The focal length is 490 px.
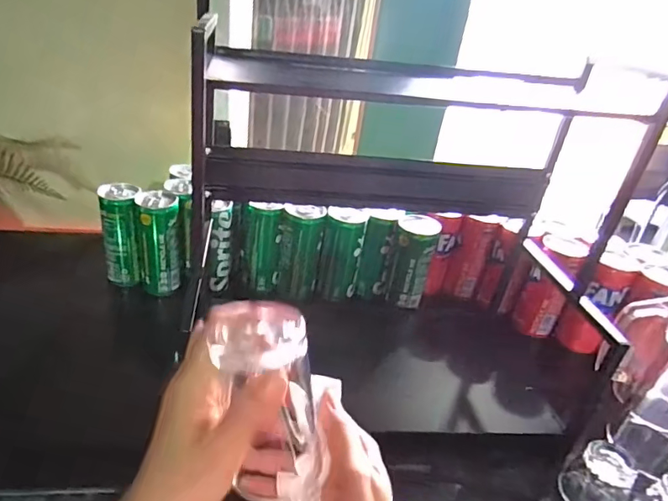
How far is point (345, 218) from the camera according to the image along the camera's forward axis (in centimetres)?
63.3

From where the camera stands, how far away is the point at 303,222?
62.9 cm

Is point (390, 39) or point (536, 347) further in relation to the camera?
point (390, 39)

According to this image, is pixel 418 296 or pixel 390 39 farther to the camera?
pixel 390 39

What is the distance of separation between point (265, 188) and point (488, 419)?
35.4 centimetres

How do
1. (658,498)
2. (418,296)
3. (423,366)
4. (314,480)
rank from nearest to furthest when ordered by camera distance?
1. (314,480)
2. (658,498)
3. (423,366)
4. (418,296)

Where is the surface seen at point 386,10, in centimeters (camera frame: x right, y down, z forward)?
(21.3, -98.8, 203.0)

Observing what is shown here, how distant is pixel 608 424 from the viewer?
1.858 feet

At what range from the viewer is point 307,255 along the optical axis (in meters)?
0.651

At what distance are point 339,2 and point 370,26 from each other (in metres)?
0.161

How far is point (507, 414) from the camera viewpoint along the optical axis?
54.2cm

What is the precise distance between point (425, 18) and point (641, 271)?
168.7 centimetres

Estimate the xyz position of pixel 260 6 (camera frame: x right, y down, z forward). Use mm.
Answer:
(-309, -1011, 1994)

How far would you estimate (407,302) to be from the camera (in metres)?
0.672

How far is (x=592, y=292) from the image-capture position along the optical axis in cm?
63.0

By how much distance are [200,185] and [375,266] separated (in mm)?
332

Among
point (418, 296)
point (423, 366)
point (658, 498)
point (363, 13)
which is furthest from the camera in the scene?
point (363, 13)

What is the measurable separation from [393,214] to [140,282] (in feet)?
1.151

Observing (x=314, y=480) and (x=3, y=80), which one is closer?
(x=314, y=480)

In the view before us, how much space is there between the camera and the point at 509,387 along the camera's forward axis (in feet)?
1.915

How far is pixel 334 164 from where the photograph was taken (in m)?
0.562

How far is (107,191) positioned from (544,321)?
59.6cm

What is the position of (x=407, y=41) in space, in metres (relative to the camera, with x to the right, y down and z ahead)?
(0.300, -0.872, 2.066)
